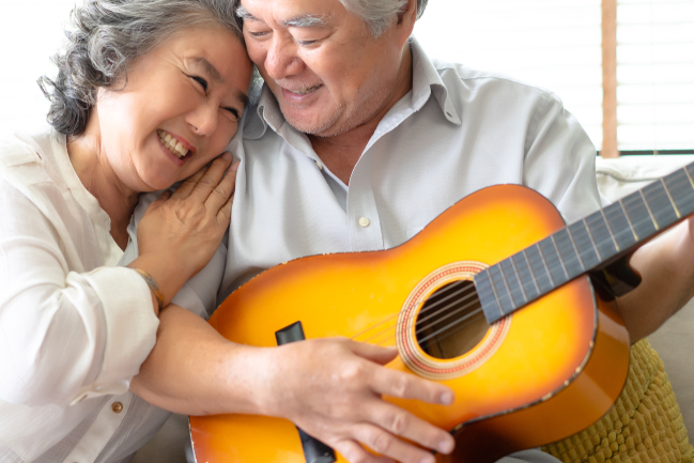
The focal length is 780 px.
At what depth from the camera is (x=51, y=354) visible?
1041mm

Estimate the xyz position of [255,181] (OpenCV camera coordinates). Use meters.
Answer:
(-0.17, -0.09, 1.46)

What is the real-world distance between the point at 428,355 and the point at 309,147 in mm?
509

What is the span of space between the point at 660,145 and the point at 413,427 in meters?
2.17

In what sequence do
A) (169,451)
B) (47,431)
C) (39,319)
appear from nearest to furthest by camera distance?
(39,319) < (47,431) < (169,451)

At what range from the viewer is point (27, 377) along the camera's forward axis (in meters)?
1.05

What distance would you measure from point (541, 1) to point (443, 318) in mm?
1993

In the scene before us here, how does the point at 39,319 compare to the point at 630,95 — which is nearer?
the point at 39,319

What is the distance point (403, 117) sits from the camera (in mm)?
1449

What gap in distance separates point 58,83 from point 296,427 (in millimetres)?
781

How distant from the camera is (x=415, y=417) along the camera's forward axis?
1.02 metres

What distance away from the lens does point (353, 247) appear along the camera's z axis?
1.40 metres

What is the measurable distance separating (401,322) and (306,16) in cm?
55

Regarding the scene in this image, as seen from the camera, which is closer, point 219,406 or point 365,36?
point 219,406

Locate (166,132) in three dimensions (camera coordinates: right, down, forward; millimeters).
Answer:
(-315, -173, 1337)

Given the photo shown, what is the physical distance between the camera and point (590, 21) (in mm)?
2820

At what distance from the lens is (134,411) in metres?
1.32

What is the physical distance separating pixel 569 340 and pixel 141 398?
714 mm

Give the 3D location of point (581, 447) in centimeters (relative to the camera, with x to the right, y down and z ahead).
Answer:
(42, 39, 147)

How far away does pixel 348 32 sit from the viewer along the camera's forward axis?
4.49 feet

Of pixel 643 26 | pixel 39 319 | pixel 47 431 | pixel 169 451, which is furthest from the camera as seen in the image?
pixel 643 26

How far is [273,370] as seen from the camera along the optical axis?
1097 millimetres
